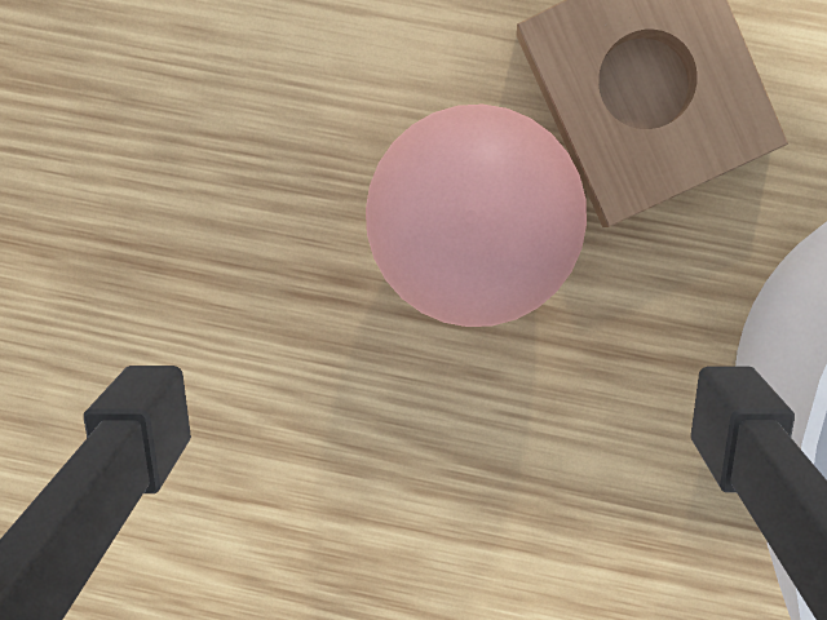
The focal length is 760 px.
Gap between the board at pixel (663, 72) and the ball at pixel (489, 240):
0.8 cm
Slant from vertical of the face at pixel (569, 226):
35°
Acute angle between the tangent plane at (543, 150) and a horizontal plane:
54°
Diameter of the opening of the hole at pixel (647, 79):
3.1 cm
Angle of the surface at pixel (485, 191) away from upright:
80°
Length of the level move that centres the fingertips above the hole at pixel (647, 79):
9.2 cm
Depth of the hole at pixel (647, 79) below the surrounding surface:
1.2 cm
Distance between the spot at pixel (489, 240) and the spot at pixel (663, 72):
10.0 cm
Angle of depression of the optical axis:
81°
